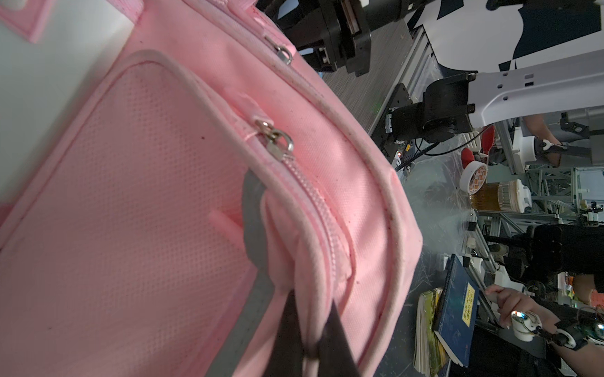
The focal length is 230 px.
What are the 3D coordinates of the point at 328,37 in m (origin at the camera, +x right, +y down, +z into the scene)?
(0.020, -0.105, 0.165)

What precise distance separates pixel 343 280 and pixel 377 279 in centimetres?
2.0

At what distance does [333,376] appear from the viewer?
0.060 meters

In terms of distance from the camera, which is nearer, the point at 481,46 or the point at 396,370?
the point at 396,370

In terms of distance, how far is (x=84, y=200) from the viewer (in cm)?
10.5

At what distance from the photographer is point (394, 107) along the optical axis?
0.461 m

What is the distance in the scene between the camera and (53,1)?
0.091 meters

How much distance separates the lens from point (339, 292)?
9.2cm

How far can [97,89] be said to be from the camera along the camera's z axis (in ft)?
0.333

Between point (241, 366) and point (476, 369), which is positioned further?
point (476, 369)

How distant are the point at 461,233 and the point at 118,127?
0.818 meters

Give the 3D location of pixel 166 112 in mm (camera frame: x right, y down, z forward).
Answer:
(-56, -30, 96)

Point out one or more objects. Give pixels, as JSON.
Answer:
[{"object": "zip", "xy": [276, 140]}]

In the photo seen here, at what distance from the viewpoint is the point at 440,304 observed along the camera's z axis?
53.0cm

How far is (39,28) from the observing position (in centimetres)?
9.1

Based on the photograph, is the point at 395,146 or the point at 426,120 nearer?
the point at 426,120

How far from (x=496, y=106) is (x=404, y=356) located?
1.508 ft

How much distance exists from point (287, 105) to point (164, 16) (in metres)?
0.074
